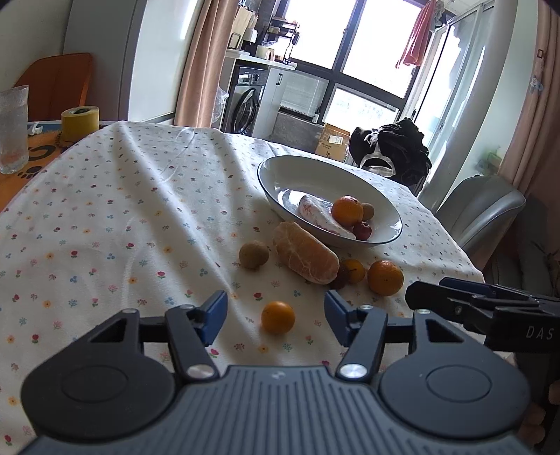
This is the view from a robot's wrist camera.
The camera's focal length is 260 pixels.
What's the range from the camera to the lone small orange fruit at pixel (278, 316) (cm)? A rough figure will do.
Its depth is about 18 cm.
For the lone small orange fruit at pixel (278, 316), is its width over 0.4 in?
yes
